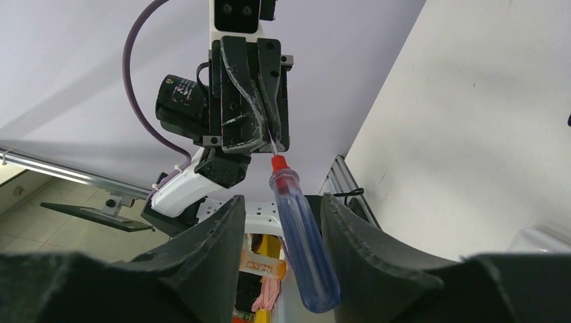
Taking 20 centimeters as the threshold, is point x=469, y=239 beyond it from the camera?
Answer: Yes.
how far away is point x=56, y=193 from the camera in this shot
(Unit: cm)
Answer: About 319.2 centimeters.
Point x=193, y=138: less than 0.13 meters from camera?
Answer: No.
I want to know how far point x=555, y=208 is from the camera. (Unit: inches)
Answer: About 10.4 inches.
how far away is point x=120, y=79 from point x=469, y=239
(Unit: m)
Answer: About 0.774 meters.
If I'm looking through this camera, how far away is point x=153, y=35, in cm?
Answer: About 63.9 centimeters.
